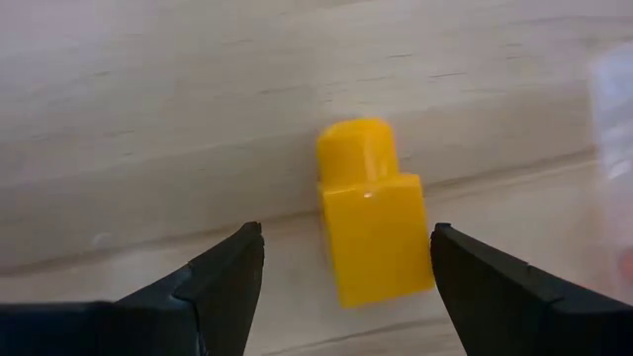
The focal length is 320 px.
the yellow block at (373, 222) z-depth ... 0.100 meters
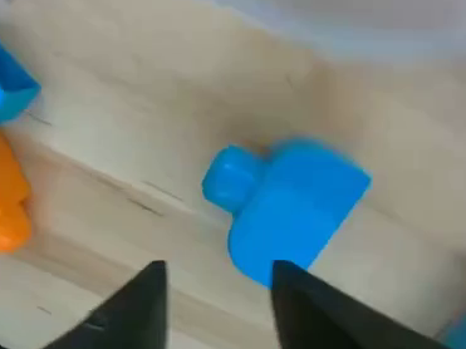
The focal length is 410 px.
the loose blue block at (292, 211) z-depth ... 0.167 meters
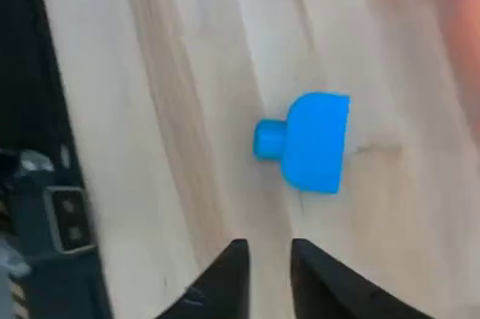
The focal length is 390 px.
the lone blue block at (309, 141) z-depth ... 0.249 meters
